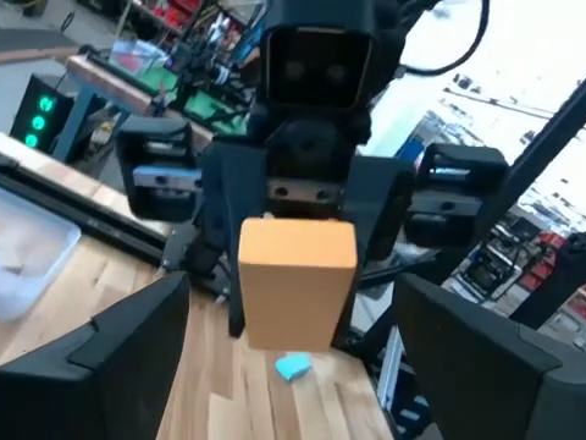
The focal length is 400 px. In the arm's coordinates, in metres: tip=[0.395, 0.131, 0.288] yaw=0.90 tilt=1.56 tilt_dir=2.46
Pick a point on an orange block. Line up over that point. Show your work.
Orange block: pixel (297, 252)
Where the gripper would land: (299, 292)
Gap right in the picture ~ -0.005 m
Gap up in the picture ~ 0.005 m
Picture right, in the arm's axes = (cos(yaw), sin(yaw)) = (cos(0.90), sin(0.90)) = (0.622, 0.783)
Picture up, in the arm's axes = (-sin(yaw), cos(yaw)) = (-0.783, 0.622)
Move = gap right * picture right + gap up * picture up = -0.005 * (0.622, 0.783) + 0.005 * (-0.783, 0.622) = (-0.007, -0.001) m
New position = tip + move = (0.395, 0.131) + (-0.007, -0.001) = (0.388, 0.130) m
Distance to move = sqrt((-0.007)**2 + (-0.001)**2) = 0.007 m
Already lined up (within 0.02 m)? 0.007 < 0.02, so yes
